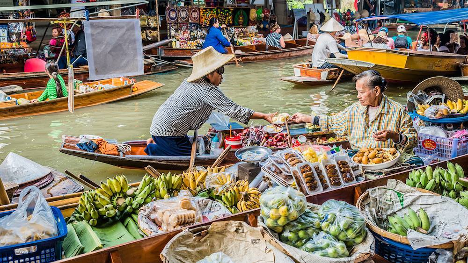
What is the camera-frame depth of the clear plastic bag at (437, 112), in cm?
463.7
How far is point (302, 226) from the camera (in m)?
2.084
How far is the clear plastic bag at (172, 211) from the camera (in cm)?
251.2
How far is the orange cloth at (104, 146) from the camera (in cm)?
502.7
